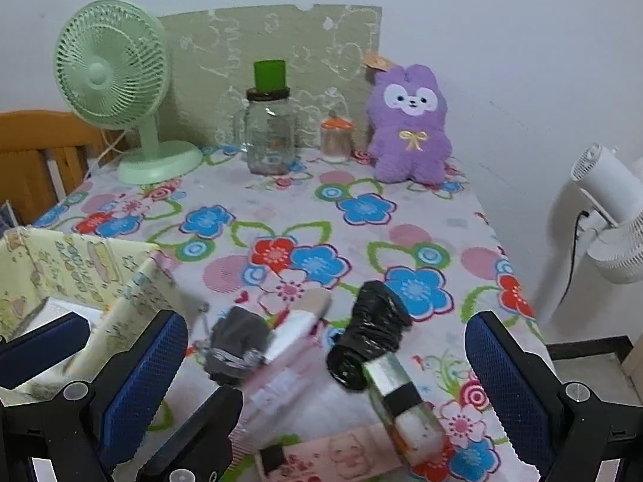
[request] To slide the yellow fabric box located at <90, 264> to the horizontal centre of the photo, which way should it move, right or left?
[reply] right
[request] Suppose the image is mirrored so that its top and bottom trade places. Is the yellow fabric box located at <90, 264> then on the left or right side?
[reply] left
